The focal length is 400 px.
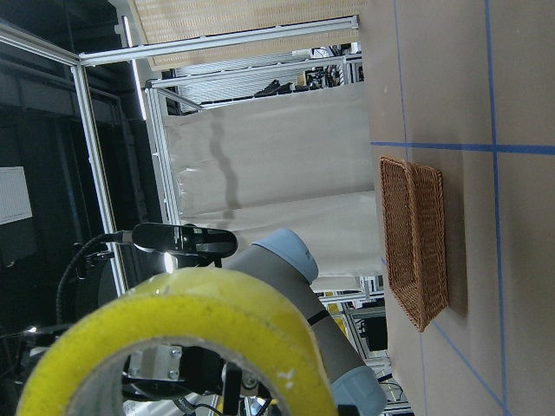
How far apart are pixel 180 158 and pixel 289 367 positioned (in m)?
1.90

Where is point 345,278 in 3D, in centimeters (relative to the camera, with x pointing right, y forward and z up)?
(35.2, 207.3, -37.4)

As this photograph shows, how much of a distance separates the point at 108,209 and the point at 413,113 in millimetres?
1019

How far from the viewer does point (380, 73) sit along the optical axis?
108.3cm

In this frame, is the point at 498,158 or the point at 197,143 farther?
the point at 197,143

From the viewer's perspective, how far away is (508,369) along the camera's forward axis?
572mm

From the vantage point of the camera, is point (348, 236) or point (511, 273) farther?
point (348, 236)

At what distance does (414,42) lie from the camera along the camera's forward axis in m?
0.79

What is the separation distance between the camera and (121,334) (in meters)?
0.11

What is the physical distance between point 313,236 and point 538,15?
1.53 metres

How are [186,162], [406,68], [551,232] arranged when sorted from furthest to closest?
[186,162] > [406,68] > [551,232]

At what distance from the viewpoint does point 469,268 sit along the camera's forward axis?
0.67 m

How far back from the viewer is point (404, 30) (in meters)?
0.85

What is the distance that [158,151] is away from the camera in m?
1.91

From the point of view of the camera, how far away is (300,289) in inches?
18.16

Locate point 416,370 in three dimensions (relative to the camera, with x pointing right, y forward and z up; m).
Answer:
(0.371, 1.066, -0.438)

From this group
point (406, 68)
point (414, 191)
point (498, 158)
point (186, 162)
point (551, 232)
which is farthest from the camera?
point (186, 162)

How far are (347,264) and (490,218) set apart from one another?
1.38m

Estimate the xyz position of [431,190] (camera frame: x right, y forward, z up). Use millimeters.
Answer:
(283, 736, 30)

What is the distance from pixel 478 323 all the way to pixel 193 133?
1551mm

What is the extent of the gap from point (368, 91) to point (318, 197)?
70.4 centimetres

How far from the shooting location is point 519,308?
527 mm

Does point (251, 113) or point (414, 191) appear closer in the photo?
point (414, 191)
